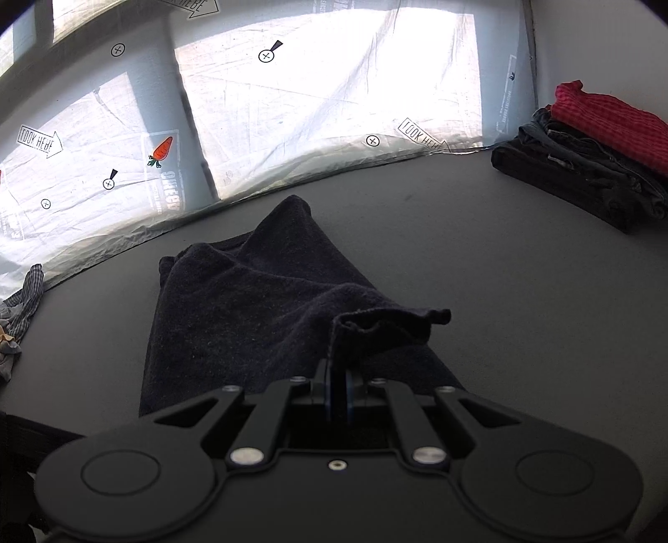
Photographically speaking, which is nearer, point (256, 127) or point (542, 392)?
point (542, 392)

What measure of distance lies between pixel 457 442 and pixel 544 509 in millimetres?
34

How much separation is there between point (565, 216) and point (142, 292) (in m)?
0.69

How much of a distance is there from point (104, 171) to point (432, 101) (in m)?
0.73

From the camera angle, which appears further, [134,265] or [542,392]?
[134,265]

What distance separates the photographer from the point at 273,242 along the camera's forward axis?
1.194 feet

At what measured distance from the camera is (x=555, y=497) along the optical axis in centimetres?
3.7

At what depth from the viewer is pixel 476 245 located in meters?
0.38

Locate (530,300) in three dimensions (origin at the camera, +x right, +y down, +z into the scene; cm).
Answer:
(20.2, 1.2, 28.9)

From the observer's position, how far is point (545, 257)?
1.107 feet

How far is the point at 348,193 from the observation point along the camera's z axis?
1.790 feet

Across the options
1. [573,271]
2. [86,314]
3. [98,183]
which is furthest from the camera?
[98,183]

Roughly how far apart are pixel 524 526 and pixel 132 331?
44.8cm

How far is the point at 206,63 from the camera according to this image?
416mm

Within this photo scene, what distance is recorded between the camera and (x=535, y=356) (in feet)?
0.78

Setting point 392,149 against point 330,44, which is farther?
point 392,149

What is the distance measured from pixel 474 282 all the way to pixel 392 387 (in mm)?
268

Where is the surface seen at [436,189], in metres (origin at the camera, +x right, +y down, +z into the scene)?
(0.168, -0.177, 0.513)

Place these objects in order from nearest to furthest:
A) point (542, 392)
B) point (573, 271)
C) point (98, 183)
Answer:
point (542, 392) < point (573, 271) < point (98, 183)

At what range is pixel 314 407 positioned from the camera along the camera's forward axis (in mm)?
93

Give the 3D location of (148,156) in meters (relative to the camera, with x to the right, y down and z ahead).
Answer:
(-0.382, -0.264, 0.488)

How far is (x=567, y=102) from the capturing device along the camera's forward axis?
0.38 meters

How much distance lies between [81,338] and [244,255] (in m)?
0.32
